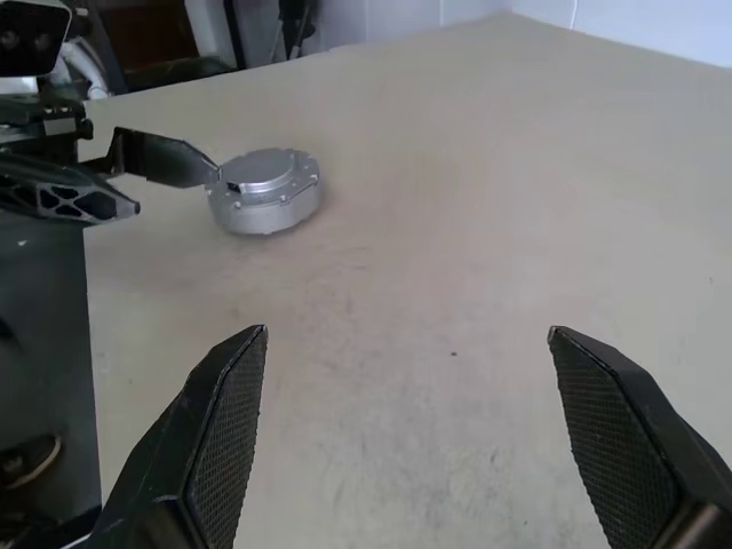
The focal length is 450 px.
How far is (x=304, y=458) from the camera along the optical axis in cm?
21.0

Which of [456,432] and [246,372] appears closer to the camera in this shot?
[246,372]

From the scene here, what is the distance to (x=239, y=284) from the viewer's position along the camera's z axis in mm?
312

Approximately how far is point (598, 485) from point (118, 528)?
0.257 feet

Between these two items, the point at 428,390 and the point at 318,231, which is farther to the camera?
the point at 318,231

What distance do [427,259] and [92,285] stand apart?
0.797 feet

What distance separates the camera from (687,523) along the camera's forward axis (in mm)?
61

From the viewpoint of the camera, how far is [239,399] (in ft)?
0.274

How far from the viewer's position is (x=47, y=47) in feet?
0.722

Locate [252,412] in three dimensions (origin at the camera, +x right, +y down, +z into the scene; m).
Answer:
(-0.022, 0.028, 0.090)

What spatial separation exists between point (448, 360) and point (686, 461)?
0.605 ft

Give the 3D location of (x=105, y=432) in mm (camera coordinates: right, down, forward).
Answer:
(-133, 82, 230)

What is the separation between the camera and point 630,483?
2.82 inches

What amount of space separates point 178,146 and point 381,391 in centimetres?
17.6

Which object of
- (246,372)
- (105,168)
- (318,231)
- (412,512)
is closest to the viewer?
(246,372)

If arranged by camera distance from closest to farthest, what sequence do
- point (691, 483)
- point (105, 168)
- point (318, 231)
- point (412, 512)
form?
point (691, 483) < point (412, 512) < point (105, 168) < point (318, 231)

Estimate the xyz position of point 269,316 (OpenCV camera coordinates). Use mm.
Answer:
(-59, 27, 286)

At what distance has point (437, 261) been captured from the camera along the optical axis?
315 mm

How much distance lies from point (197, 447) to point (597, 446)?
0.070 m

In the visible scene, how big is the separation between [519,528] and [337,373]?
0.113m

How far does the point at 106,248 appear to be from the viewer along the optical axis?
360 millimetres

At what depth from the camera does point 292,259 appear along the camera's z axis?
0.330m

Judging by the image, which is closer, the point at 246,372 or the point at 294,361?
the point at 246,372
